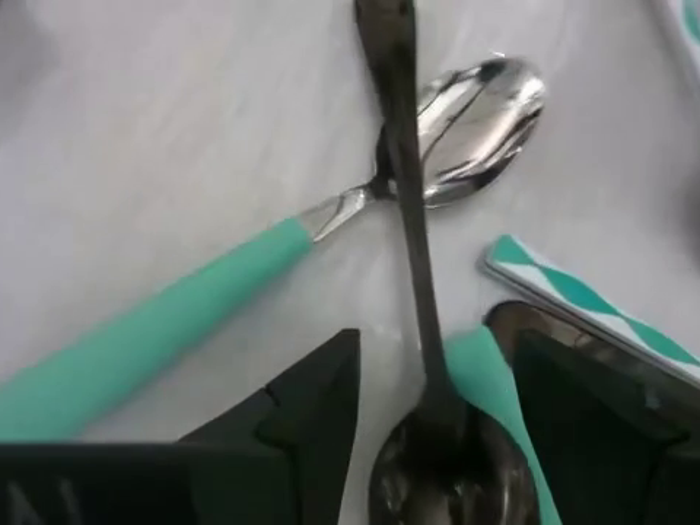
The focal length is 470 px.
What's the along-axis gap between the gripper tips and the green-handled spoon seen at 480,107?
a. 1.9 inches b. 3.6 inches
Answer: a
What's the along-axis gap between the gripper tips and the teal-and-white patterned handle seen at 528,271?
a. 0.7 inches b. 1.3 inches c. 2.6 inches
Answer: b
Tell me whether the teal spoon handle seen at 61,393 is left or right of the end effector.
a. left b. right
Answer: a
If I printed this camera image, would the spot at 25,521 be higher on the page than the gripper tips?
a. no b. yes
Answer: a
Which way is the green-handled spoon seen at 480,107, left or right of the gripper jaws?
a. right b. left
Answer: a
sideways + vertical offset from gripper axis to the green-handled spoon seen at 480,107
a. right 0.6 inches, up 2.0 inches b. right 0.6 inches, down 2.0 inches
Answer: a
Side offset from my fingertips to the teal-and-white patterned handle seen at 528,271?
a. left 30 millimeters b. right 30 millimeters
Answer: b
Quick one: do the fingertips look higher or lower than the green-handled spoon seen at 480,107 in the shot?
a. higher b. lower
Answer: b
